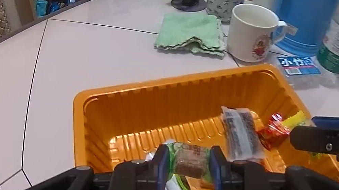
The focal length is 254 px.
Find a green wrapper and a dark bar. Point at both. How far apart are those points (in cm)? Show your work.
Green wrapper: at (191, 163), depth ≈ 13.8 cm
Dark bar: at (239, 132), depth ≈ 31.0 cm
Gap across the image ≈ 6.2 cm
Depth gap = 31.0 - 13.8 = 17.2 cm
Distance = sqrt(gap across the image^2 + depth gap^2) = sqrt(6.2^2 + 17.2^2) = 18.3 cm
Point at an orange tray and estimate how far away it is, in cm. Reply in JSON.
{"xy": [183, 91], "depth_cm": 31.3}
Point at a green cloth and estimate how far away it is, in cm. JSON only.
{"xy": [188, 33], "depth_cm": 45.8}
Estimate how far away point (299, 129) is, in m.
0.179
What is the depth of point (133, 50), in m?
0.449
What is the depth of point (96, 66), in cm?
41.0
